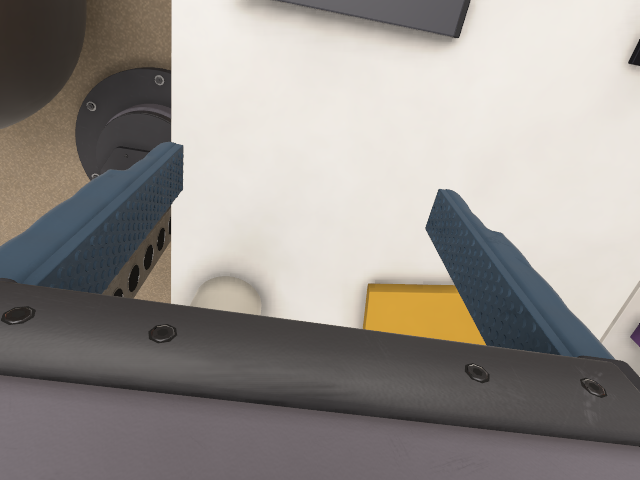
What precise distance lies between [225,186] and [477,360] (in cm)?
49.8

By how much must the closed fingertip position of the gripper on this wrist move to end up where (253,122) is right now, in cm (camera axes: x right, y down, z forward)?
(-7.9, -12.1, 29.5)

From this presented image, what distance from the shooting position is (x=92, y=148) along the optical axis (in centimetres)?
119.0

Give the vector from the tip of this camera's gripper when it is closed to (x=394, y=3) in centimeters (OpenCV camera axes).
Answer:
(8.3, -22.2, 21.4)

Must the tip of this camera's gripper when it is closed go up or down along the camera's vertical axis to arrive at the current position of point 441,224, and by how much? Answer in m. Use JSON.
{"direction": "down", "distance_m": 0.019}

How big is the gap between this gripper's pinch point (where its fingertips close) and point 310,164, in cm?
33.0

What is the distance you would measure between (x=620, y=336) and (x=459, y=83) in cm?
94.2

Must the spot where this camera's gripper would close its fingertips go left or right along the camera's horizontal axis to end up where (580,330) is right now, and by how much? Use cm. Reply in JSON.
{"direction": "right", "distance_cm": 7.9}

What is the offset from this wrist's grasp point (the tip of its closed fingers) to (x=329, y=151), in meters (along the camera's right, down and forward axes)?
(0.017, -0.089, 0.314)

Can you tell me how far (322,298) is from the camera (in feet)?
2.079

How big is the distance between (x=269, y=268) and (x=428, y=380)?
0.542m

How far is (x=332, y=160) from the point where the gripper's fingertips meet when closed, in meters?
0.330

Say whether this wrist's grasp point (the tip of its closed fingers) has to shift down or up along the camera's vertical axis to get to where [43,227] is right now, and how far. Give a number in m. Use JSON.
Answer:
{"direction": "down", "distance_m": 0.023}

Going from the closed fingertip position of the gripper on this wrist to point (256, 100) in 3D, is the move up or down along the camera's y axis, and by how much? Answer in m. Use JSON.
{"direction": "up", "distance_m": 0.144}

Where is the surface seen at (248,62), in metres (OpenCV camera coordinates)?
(-0.084, -0.208, 0.469)

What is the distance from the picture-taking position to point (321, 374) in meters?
0.069

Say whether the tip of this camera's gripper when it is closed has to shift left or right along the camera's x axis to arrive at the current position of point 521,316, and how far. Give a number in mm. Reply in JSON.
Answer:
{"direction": "right", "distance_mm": 66}

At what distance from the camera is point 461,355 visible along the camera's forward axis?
3.14 inches

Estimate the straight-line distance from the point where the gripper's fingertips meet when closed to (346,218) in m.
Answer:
0.363

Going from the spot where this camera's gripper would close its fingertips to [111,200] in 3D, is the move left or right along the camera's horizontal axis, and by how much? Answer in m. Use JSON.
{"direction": "left", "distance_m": 0.064}
